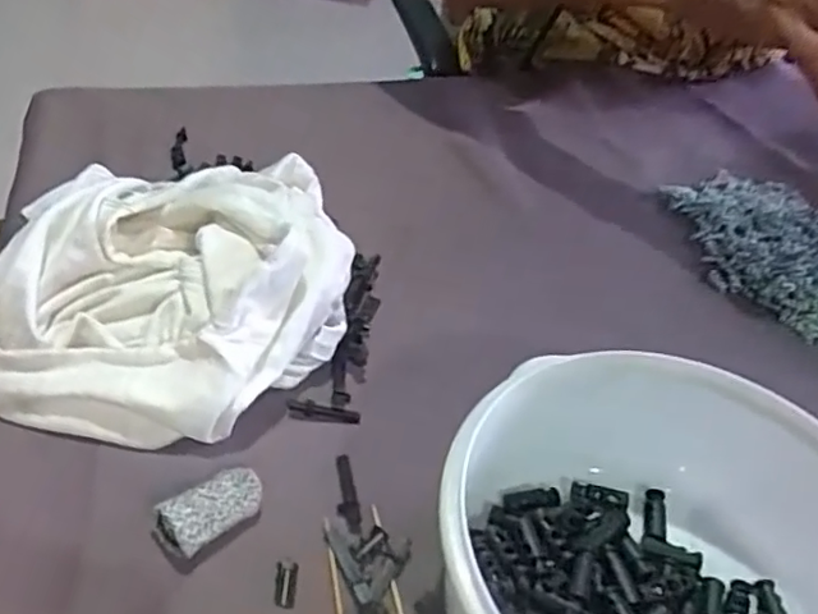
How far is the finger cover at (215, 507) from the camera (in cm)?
32.3
